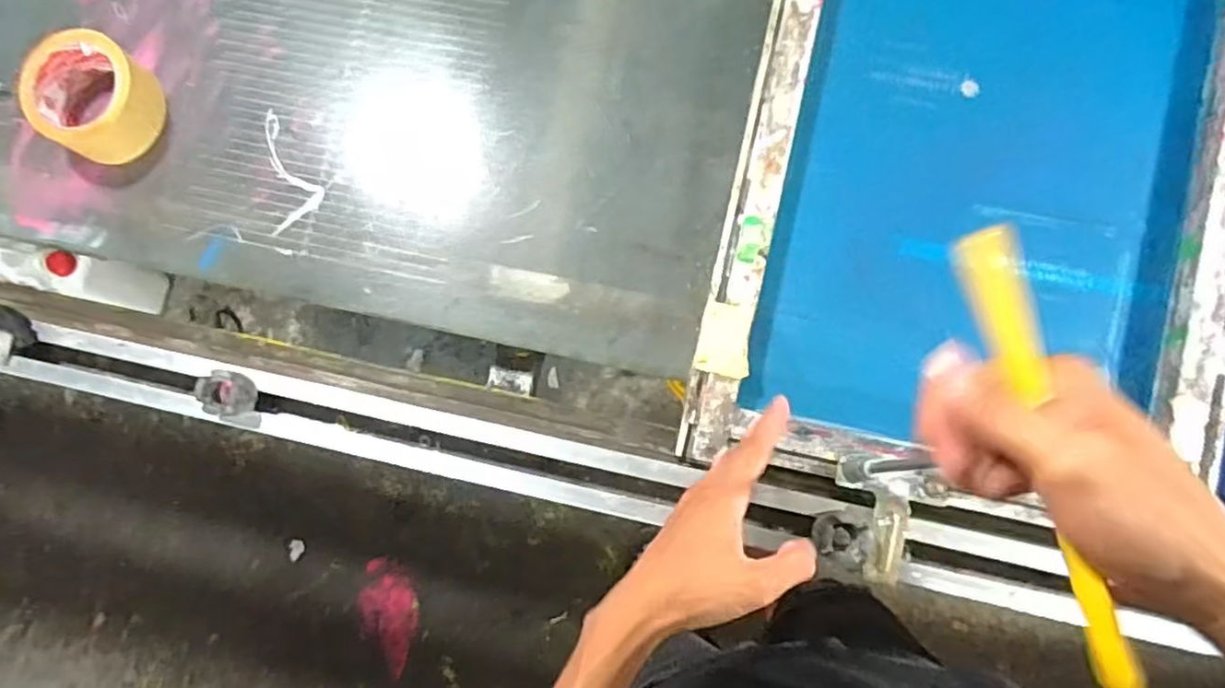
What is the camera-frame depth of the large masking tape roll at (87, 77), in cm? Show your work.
Opposite edges: (27, 54), (158, 141)
Physical size across the line of sight ≈ 14.5 cm
Apparent size = √((158 − 27)² + (141 − 54)²) = 157 px
Focal length ≈ 710 px
Depth = focal length × physical size ÷ apparent size = 710 × 14.5 ÷ 157 = 65.6 cm
